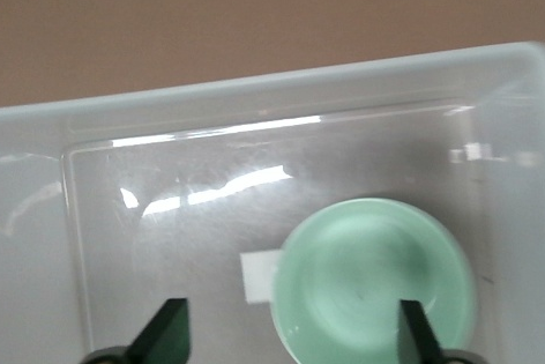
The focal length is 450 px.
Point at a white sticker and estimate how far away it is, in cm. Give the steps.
Pixel: (254, 280)
Edge pixels: (260, 251), (260, 303)
Apparent size = 303 − 251 = 52 px
Actual size ≈ 3.7 cm
Distance = focal length × actual size / apparent size = 450 × 3.7 / 52 = 32.0 cm
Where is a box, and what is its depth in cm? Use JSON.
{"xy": [19, 229], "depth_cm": 27.9}
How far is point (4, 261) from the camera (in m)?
0.268
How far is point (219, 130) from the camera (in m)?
0.318
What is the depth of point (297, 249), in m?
0.313
